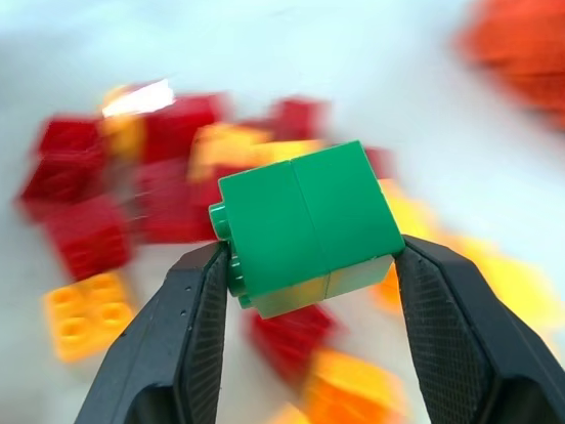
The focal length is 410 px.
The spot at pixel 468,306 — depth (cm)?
6.6
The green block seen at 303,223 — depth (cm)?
9.6
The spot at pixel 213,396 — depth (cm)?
7.4
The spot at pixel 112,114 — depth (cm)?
21.9
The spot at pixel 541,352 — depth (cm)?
5.9
